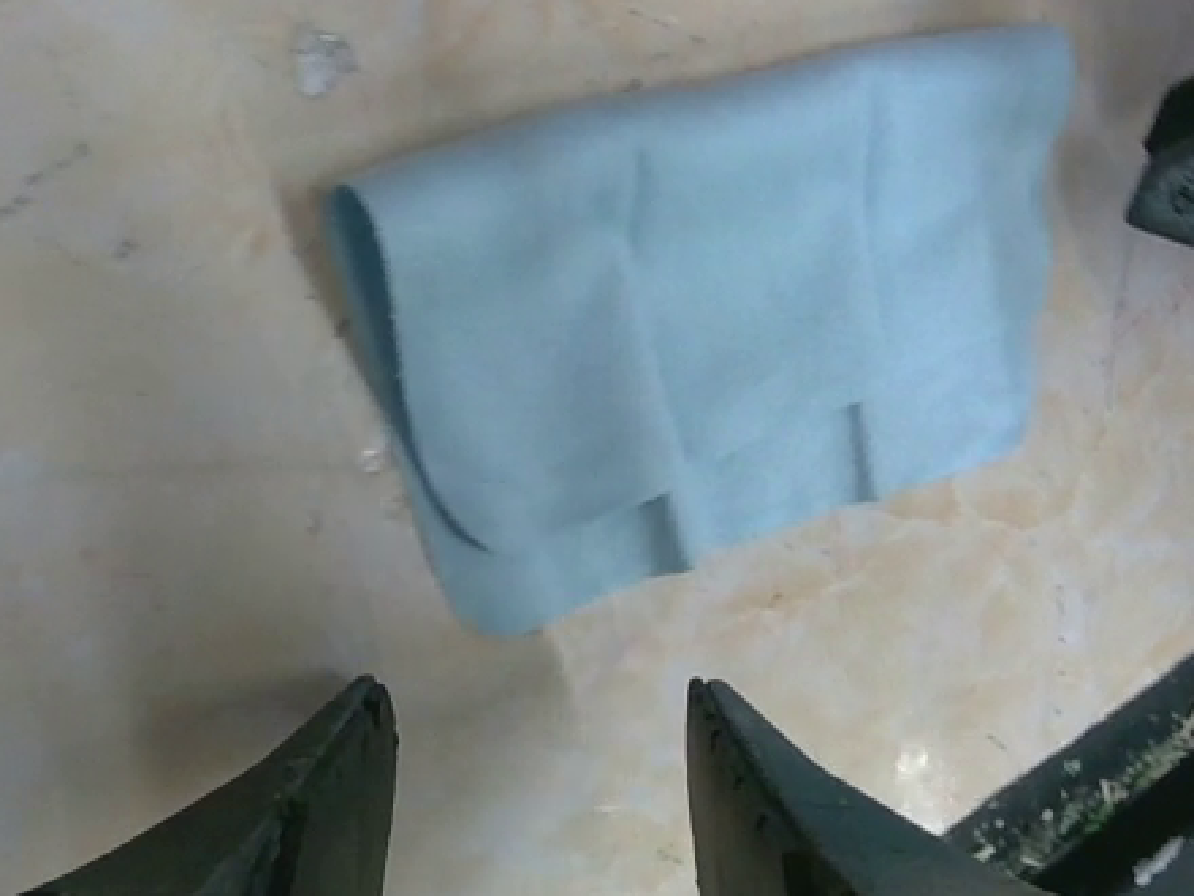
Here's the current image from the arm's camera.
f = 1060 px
**Question:** How far from the camera would you say the light-blue cloth is? Use a full sentence.
**Answer:** The camera sees the light-blue cloth at a depth of 166 millimetres.

**Question:** What gripper opening do I need for the light-blue cloth? Use a full sentence.
**Answer:** The width across the light-blue cloth works out to 73 millimetres.

